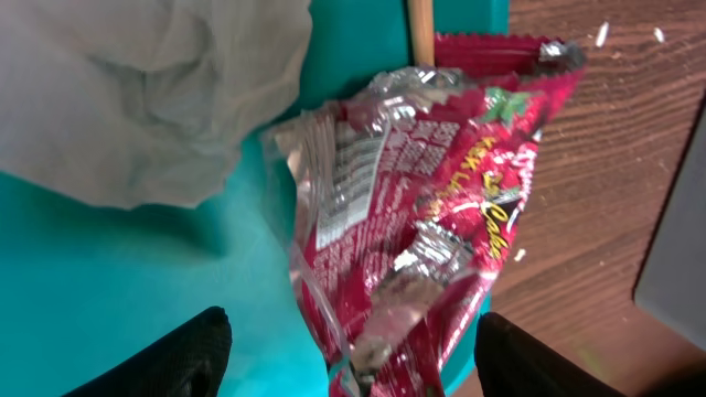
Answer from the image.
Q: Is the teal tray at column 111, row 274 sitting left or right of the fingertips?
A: left
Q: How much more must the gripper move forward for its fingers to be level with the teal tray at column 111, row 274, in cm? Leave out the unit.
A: 1.1
